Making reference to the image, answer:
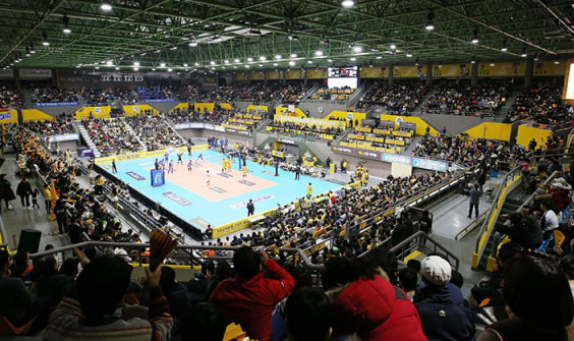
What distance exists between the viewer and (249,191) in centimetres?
2809

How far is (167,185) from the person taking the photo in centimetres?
2920

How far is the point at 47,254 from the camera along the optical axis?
5.93 meters

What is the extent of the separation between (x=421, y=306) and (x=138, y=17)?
20712 millimetres

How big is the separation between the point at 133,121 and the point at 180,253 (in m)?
40.9

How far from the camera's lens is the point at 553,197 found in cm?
886

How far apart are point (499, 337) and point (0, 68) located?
58516mm

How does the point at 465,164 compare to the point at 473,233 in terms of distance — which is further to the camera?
the point at 465,164

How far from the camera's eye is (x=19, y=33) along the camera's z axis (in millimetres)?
20620

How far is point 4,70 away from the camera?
150ft

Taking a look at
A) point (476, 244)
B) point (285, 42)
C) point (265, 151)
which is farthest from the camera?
point (265, 151)

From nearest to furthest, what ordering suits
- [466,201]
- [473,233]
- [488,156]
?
[473,233]
[466,201]
[488,156]

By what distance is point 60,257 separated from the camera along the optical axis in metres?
9.85

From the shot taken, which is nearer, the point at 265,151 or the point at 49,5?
the point at 49,5

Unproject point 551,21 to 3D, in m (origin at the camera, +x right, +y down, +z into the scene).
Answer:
(14.03, -7.90, 19.07)

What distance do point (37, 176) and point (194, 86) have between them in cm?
5252

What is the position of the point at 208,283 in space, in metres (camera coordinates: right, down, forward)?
(-1.20, 1.72, 5.20)

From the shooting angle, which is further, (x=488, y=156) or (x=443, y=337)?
(x=488, y=156)

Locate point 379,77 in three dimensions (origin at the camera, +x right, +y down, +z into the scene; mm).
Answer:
(12062, -12169, 46235)

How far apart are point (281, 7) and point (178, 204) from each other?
14631 mm

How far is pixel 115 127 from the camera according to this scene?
151 feet

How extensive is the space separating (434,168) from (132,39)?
24483 millimetres

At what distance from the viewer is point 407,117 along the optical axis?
36265 millimetres
